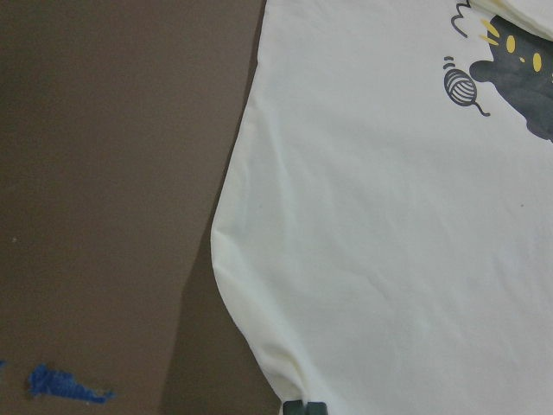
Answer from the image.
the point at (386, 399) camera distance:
9 inches
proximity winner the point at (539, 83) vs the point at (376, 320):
The point at (376, 320)
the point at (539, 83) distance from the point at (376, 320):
10 inches
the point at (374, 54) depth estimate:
11 inches
